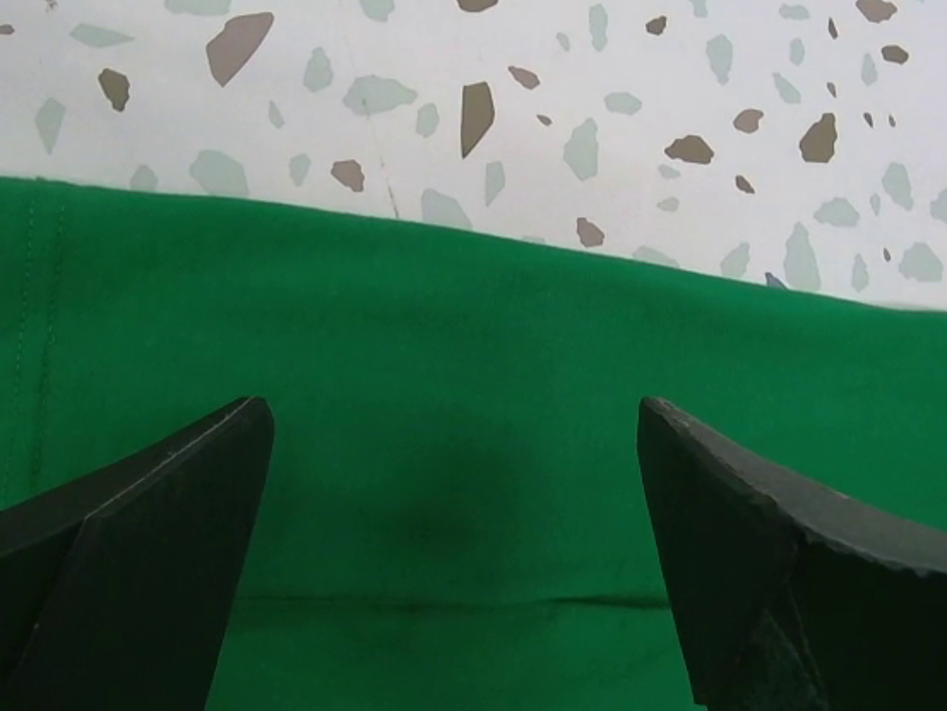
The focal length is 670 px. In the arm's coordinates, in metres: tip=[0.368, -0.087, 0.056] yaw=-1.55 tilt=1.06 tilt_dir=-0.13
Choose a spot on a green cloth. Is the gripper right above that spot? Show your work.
Green cloth: pixel (452, 555)
Going straight down, the gripper lands at: (419, 420)
Offset right in the image ≈ 0.010 m
Offset up in the image ≈ -0.037 m
Image right, in the arm's axes = (cos(yaw), sin(yaw)) = (cos(-1.55), sin(-1.55)) = (0.021, -1.000)
Image up, in the arm's axes = (-sin(yaw), cos(yaw)) = (1.000, 0.021)
Move = offset right * image right + offset up * image up = 0.010 * (0.021, -1.000) + (-0.037) * (1.000, 0.021) = (-0.037, -0.011) m
Target = tip + move = (0.368, -0.087) + (-0.037, -0.011) = (0.331, -0.098) m
Length of the move = sqrt((-0.037)^2 + (-0.011)^2) = 0.039 m
Lined up (within 0.02 m)? 0.039 >= 0.02, so no
